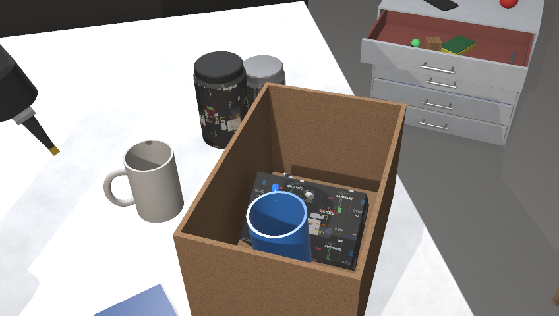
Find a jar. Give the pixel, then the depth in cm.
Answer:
(220,96), 87.6 cm

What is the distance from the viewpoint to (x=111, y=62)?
1.183 m

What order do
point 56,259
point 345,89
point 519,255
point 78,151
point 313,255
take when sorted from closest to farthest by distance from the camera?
point 313,255, point 56,259, point 78,151, point 345,89, point 519,255

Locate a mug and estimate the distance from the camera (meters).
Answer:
(279,221), 0.690 meters

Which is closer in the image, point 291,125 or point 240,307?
point 240,307

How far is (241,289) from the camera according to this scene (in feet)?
2.013

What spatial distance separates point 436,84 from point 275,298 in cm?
173.3

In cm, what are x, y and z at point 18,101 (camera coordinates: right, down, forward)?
(-24.0, -5.3, 51.7)

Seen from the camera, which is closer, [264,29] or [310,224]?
[310,224]

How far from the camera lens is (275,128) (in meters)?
0.845

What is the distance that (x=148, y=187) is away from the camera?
785mm

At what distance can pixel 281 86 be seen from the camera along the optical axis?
79.1 cm

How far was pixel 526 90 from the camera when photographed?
2.560 meters

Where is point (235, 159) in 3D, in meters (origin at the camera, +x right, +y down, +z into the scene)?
(-0.056, 0.002, 0.718)

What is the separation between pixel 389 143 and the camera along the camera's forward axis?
795 mm

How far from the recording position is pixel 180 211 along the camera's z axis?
84.7 centimetres

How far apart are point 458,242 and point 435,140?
0.546 m

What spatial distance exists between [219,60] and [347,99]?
23.6 centimetres

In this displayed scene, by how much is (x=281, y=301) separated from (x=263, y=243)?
0.216ft
